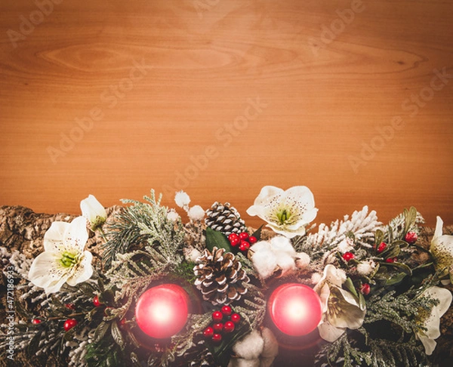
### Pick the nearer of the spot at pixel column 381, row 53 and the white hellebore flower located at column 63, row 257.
the white hellebore flower located at column 63, row 257

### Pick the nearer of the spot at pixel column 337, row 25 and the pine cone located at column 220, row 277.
the pine cone located at column 220, row 277

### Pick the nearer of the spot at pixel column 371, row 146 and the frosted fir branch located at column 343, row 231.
the frosted fir branch located at column 343, row 231

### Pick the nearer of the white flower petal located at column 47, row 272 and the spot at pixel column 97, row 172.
the white flower petal located at column 47, row 272

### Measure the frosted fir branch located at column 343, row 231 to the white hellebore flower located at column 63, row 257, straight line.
261 mm

